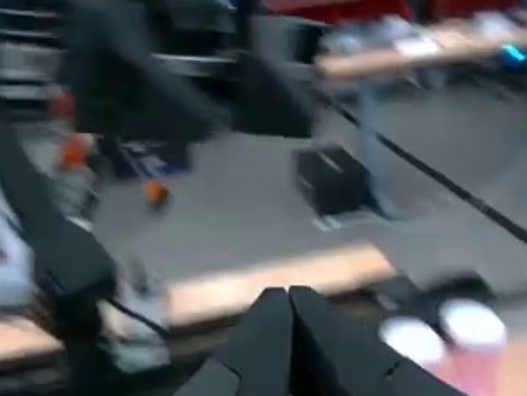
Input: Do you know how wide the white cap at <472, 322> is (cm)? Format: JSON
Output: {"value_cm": 3.1}
